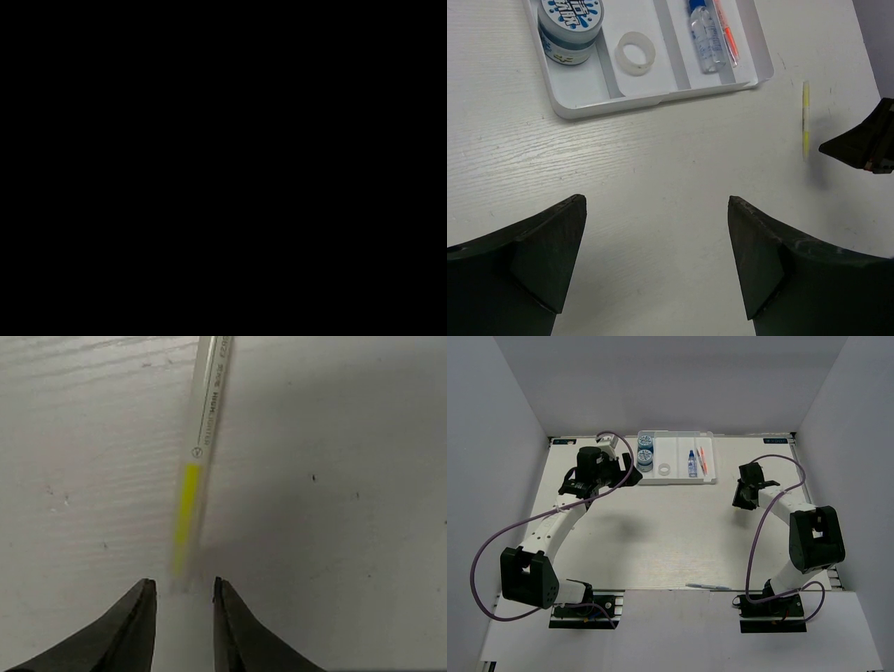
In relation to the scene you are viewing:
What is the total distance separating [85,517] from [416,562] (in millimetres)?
123

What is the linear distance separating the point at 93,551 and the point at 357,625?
10.6 cm

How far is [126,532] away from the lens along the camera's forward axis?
0.575ft

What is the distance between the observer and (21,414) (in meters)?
0.165

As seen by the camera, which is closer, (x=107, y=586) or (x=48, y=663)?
(x=48, y=663)

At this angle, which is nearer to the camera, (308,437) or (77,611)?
(308,437)

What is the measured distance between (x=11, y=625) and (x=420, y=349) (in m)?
0.185

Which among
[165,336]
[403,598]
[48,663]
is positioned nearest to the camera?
[48,663]

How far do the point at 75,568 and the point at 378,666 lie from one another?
127mm

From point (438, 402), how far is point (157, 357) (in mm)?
92

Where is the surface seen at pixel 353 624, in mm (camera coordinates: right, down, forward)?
(51, 47, 181)

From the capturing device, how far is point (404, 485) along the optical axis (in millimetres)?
165

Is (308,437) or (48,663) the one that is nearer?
(48,663)

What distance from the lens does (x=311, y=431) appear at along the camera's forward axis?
161 mm

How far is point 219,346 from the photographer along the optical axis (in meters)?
0.155

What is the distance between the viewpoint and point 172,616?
18.4 centimetres

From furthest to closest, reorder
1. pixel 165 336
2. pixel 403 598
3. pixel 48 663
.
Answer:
pixel 403 598 > pixel 165 336 > pixel 48 663

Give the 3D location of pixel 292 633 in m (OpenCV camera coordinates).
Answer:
(0.027, 0.051, 0.183)

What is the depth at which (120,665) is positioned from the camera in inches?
3.55

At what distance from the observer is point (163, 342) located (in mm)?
156

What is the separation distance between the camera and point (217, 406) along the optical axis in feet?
0.526

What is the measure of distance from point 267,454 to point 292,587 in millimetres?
52

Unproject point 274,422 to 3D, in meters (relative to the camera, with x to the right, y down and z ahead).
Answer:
(0.017, -0.027, 0.161)
